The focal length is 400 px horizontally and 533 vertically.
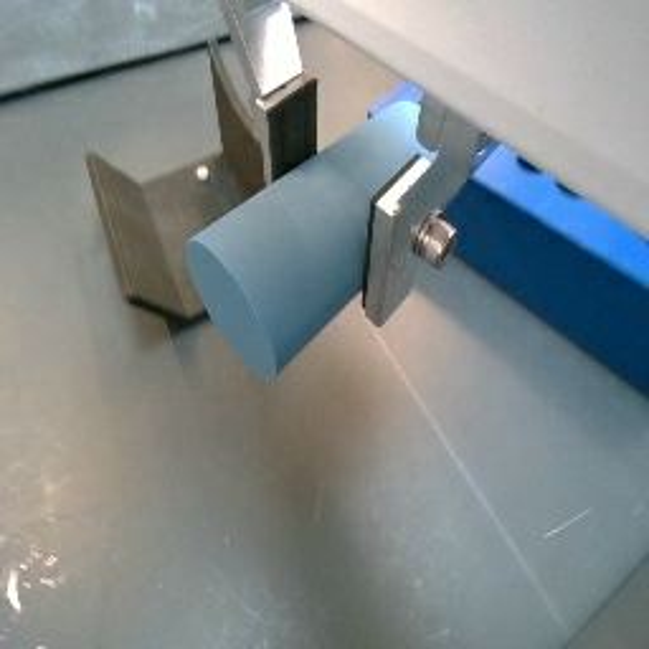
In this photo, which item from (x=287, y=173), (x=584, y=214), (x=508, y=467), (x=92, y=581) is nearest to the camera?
(x=287, y=173)

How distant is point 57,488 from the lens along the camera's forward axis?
0.199m

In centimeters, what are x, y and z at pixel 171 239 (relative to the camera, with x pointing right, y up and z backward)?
(-10.3, 4.5, -27.9)

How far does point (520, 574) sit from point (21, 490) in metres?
0.246

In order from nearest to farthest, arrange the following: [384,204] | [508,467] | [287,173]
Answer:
[384,204] → [287,173] → [508,467]

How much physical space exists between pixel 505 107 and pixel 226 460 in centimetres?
18.1

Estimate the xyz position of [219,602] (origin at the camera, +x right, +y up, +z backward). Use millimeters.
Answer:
(-44, -93, -175)

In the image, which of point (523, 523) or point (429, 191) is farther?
point (523, 523)

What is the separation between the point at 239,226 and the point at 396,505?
0.444ft

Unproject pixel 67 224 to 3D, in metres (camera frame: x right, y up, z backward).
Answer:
(-0.189, 0.057, -0.296)

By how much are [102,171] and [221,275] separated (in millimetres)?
212

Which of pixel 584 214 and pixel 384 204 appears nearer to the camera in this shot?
pixel 384 204

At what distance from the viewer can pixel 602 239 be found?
22.0 centimetres

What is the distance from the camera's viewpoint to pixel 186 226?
0.936 ft

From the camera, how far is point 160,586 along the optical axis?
17.8 centimetres

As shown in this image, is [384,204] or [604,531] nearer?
[384,204]

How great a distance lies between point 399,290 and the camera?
0.136m

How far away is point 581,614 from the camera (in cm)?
17.5

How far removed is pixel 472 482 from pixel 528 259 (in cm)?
11.3

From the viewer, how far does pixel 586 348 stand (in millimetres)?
242

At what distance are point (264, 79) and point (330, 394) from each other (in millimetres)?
135

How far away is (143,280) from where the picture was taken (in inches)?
9.07

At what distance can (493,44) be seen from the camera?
0.064 m
